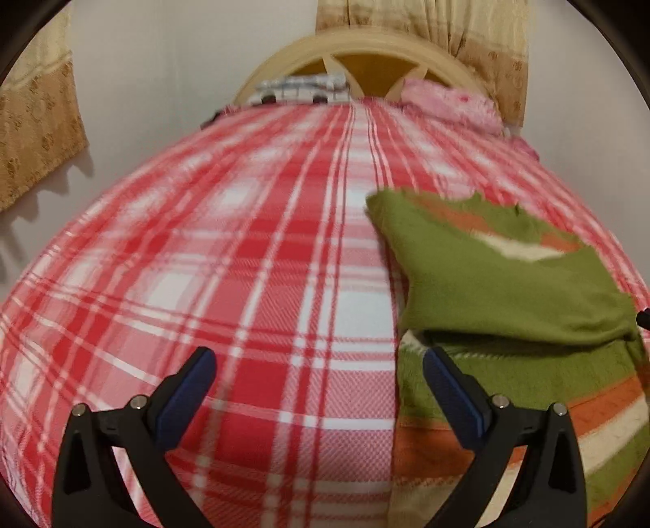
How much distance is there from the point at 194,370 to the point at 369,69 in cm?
153.8

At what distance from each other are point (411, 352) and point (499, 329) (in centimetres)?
6.1

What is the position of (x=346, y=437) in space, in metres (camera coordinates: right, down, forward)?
(0.014, 0.082, 0.107)

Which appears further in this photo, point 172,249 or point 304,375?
point 172,249

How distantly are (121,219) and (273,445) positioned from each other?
34.4cm

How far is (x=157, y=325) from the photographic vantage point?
153 mm

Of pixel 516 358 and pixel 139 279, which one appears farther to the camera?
pixel 139 279

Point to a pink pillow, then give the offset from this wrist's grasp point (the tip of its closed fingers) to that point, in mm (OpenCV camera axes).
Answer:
(447,103), offset (588, -828, 686)

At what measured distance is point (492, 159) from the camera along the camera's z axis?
18.53 inches

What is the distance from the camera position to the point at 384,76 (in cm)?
101.5

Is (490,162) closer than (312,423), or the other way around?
(312,423)

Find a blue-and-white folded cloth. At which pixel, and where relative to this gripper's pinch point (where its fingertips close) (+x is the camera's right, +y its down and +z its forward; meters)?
(300,91), offset (-0.085, -0.923, 0.819)

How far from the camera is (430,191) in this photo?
0.289 m

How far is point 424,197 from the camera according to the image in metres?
0.249

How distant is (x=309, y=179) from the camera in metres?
0.303

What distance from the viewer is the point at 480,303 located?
0.138 meters

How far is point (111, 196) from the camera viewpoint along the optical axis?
12.92 inches

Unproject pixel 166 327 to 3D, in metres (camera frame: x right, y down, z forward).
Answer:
(-0.109, 0.036, 0.152)

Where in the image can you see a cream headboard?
[358,53]

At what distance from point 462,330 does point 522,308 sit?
60 millimetres
